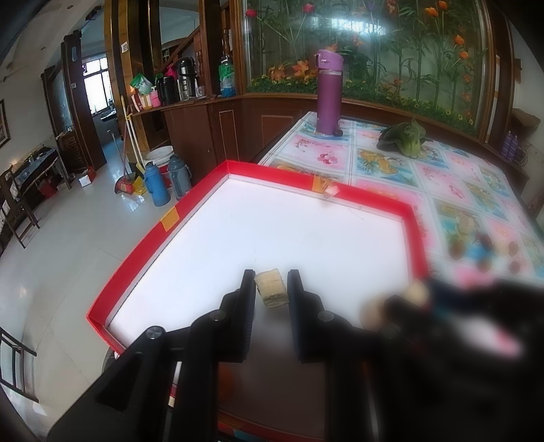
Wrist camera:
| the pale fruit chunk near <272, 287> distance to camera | 10.2 centimetres |
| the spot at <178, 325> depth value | 14.2 centimetres |
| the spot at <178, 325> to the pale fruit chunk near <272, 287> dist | 9.7 centimetres |
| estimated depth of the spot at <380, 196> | 23.1 centimetres |
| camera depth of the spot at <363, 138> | 46.7 centimetres |
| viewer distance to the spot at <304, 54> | 96.2 centimetres |
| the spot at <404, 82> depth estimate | 89.2 centimetres |
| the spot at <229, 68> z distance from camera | 106.7 centimetres |
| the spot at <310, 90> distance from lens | 110.6 centimetres |
